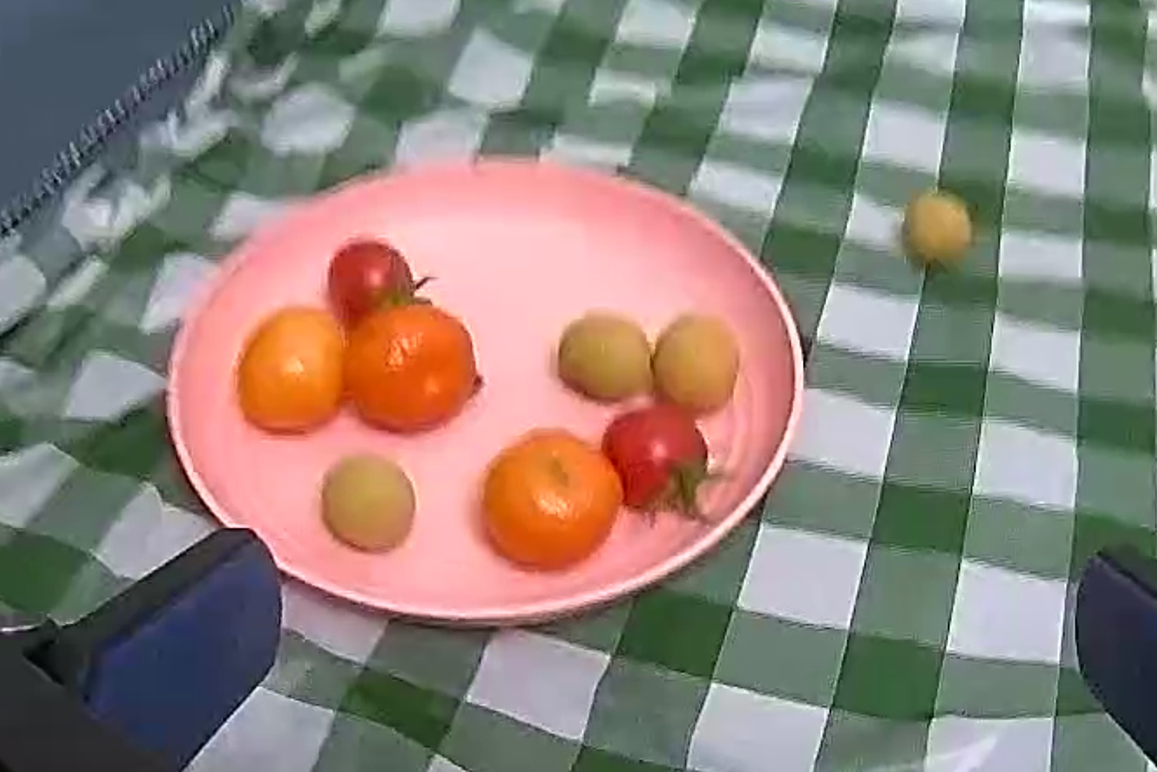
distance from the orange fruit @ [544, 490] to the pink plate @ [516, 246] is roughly 13.2 centimetres
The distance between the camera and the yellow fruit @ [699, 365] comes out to 41.6 centimetres.
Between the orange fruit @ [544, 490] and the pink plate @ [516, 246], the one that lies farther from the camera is the pink plate.
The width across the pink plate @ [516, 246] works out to 20.0 centimetres.
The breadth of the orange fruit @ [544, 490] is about 4.0 centimetres.
